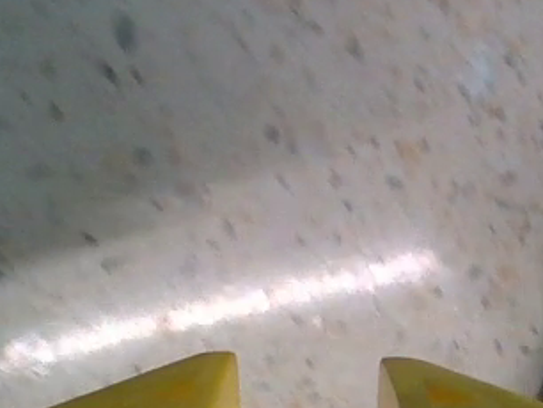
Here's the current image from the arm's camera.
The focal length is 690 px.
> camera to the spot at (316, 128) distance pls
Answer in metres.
roughly 0.118 metres
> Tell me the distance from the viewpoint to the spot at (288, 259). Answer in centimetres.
roughly 12.6 centimetres
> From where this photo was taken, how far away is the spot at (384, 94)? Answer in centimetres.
roughly 12.0 centimetres
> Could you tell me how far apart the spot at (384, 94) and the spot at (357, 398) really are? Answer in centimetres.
roughly 6.3 centimetres
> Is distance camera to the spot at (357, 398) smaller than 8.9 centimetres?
no
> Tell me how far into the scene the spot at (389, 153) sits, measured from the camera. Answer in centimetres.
roughly 12.5 centimetres
